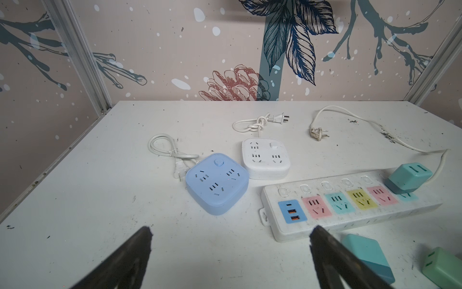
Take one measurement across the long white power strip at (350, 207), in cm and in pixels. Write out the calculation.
True span ≈ 8.8 cm
Edges: (345, 174), (354, 227)
Span in the image = √((354 - 345)² + (227 - 174)²) = 54 px
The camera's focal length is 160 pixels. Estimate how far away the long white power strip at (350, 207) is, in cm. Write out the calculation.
Distance from the camera = focal length · true span / span in the image = 160 · 8.8 / 54 = 26.1 cm
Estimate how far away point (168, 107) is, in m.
0.543
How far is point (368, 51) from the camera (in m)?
0.573
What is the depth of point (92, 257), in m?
0.221
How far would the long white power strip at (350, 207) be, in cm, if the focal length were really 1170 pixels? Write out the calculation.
Distance from the camera = focal length · true span / span in the image = 1170 · 8.8 / 54 = 190.7 cm
